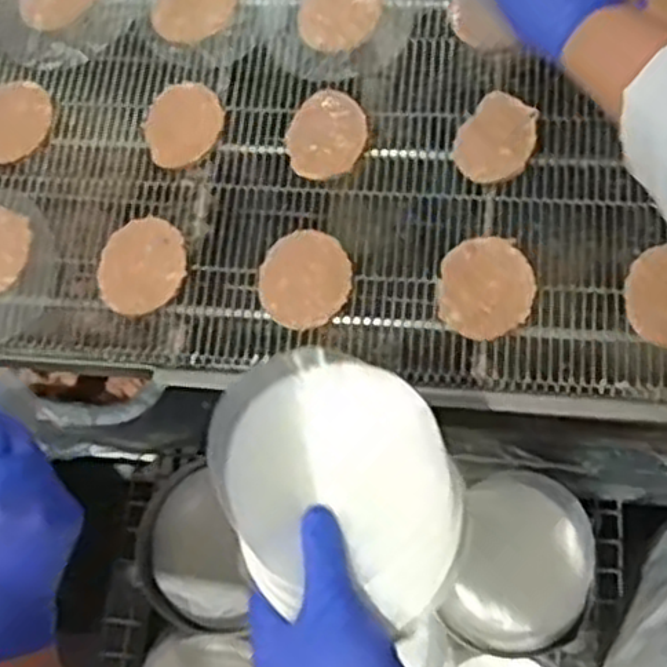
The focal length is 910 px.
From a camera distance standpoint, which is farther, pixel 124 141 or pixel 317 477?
pixel 124 141

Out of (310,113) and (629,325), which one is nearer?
(629,325)

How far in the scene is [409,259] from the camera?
0.65 metres

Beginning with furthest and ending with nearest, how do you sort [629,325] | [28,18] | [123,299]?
[28,18] > [123,299] > [629,325]

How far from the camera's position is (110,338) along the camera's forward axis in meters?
0.69

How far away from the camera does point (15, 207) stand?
0.71 meters

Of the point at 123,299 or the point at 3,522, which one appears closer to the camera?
the point at 3,522

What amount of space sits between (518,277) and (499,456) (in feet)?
0.65

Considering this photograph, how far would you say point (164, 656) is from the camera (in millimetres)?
855

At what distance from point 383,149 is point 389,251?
0.08 m

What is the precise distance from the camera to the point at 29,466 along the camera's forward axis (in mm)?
548

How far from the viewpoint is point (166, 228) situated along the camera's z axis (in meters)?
0.68

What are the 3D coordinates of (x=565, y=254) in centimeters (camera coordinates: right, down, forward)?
(16.1, -5.5, 62.3)

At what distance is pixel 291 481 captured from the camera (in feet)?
1.75

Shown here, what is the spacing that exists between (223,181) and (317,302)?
125mm

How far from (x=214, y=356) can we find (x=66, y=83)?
0.854 ft

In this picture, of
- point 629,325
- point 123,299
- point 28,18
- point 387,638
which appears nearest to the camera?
point 387,638

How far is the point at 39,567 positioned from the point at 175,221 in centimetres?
26.9

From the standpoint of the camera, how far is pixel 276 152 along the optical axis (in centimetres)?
68.6

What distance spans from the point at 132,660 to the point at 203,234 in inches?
16.15

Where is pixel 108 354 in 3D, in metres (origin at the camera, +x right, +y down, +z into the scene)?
(-0.162, 0.014, 0.681)

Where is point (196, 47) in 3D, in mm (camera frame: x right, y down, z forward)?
(-110, -230, 721)

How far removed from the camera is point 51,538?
1.751ft
